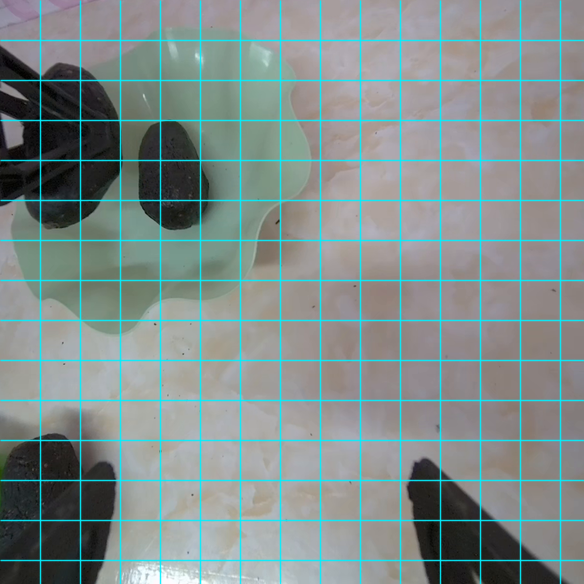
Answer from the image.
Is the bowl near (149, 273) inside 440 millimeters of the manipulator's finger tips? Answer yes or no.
yes

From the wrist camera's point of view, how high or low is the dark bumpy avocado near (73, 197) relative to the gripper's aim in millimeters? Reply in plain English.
Target offset 48 millimeters up.

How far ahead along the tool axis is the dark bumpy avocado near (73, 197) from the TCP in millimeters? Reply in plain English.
130 millimeters more.

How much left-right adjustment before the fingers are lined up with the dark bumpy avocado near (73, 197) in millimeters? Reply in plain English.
Roughly 104 millimeters left for the dark bumpy avocado near (73, 197).

